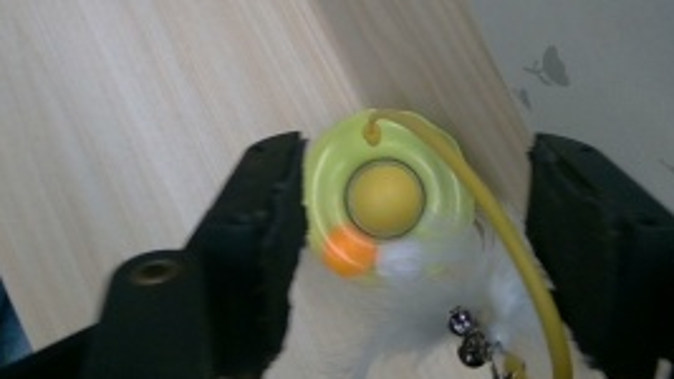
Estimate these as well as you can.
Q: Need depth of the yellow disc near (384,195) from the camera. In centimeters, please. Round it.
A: 25 cm.
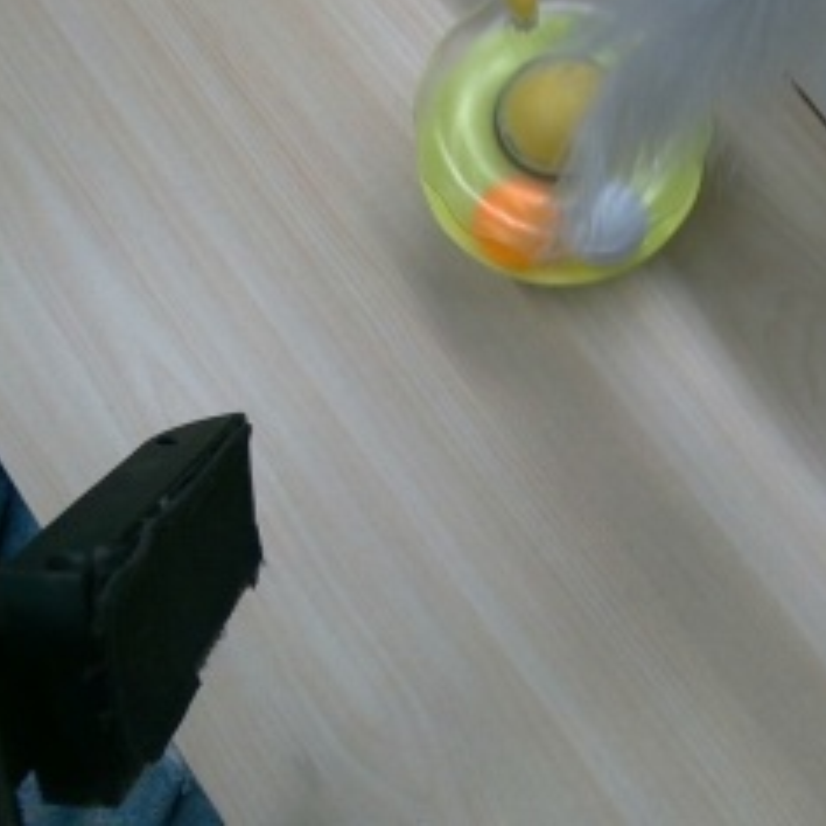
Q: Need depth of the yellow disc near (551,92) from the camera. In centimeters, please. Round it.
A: 21 cm.
